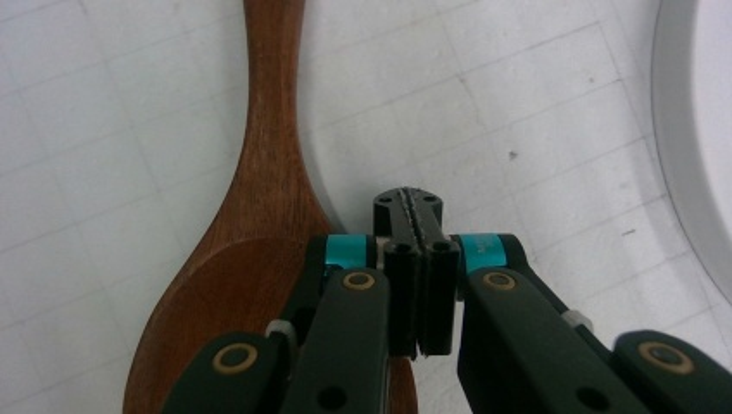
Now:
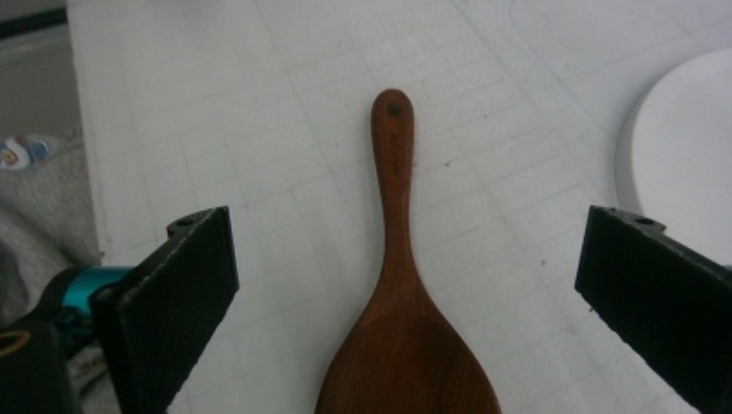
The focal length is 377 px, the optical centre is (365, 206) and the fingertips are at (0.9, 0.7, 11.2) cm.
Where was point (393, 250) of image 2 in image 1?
[262, 127]
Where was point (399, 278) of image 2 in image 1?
[269, 179]
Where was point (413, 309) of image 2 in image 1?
[289, 233]
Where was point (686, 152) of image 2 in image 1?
out of view
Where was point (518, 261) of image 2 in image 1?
[475, 151]
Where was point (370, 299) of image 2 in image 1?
[217, 213]
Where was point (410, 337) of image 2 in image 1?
[284, 272]
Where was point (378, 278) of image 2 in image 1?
[233, 177]
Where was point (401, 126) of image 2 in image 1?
out of view
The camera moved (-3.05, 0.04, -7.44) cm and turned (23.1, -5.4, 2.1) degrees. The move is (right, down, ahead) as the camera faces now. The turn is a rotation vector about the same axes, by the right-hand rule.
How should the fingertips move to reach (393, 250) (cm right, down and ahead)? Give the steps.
Match in image 1: (262, 127)
Lens distortion: small
Without the rotation = (262, 127) rotated by (-23.1, 5.4, -2.1) degrees = (300, 284)
Shift in x = 300 - 393 = -93 px
Pixels from centre = 300 - 365 = -65 px
Depth = (focal length × move right - pixels from centre × move ahead) / shift = (377 × (-3.05) - (-65) × (-7.44)) / (-93) = (-1149.85 - 483.6) / (-93) = -1633.45 / (-93) = 17.6 cm
Right of the camera = (x - centre x) × depth / focal length = (393 - 365) × 17.6 / 377 = 1.3 cm
Down from the camera = (y - centre y) × depth / focal length = (250 - 206) × 17.6 / 377 = 2.1 cm
Offset = (right, down, depth) - fingertips = (1.3, 2.1, 17.6) - (0.9, 0.7, 11.2) = (0.4, 1.4, 6.4) cm
Would the fingertips close on that exact spot? no
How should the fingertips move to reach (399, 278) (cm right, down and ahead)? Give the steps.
Match in image 1: (269, 179)
Lens distortion: small
Without the rotation = (269, 179) rotated by (-23.1, 5.4, -2.1) degrees = (304, 338)
Shift in x = 304 - 399 = -95 px
Pixels from centre = 304 - 365 = -61 px
Depth = (focal length × move right - pixels from centre × move ahead) / shift = (377 × (-3.05) - (-61) × (-7.44)) / (-95) = (-1149.85 - 453.84) / (-95) = -1603.69 / (-95) = 16.9 cm
Right of the camera = (x - centre x) × depth / focal length = (399 - 365) × 16.9 / 377 = 1.5 cm
Down from the camera = (y - centre y) × depth / focal length = (278 - 206) × 16.9 / 377 = 3.2 cm
Offset = (right, down, depth) - fingertips = (1.5, 3.2, 16.9) - (0.9, 0.7, 11.2) = (0.6, 2.5, 5.7) cm
Would the fingertips close on that exact spot? no
